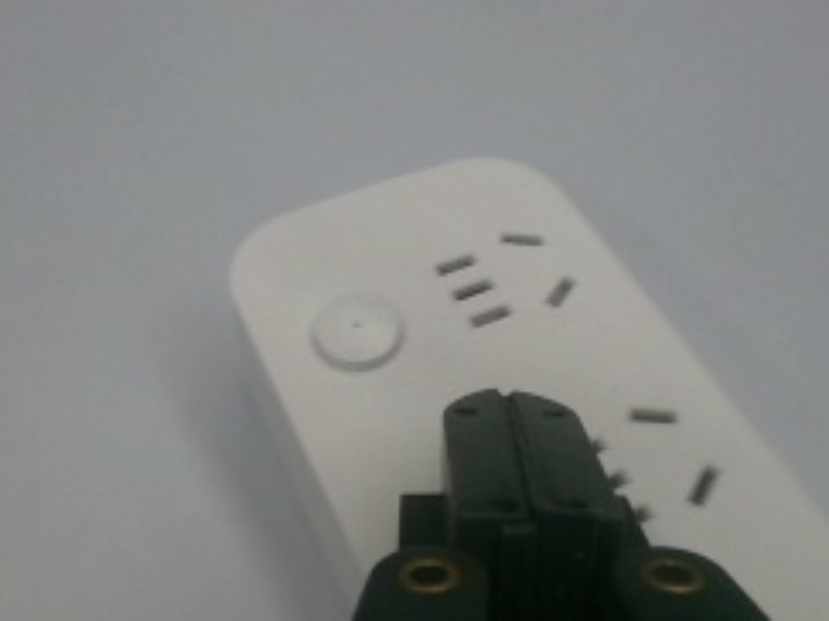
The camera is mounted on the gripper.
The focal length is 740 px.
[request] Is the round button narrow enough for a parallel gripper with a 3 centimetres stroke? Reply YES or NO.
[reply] YES
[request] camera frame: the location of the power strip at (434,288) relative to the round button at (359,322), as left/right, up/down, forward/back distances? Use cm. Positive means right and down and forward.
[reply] (+1.3, -0.7, +0.7)
